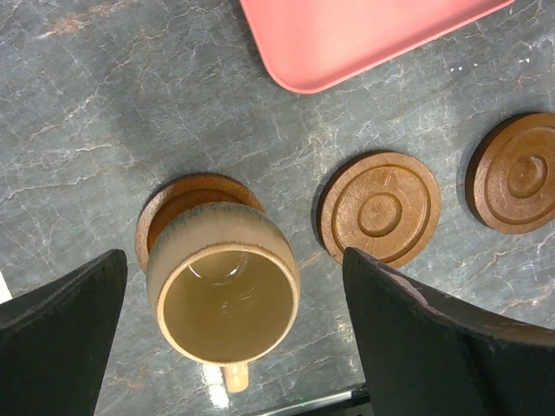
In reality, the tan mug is 0.102 m wide.
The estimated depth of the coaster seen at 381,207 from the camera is 0.320 m.
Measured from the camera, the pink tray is 0.277 m away.
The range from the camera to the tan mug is 0.308 m.
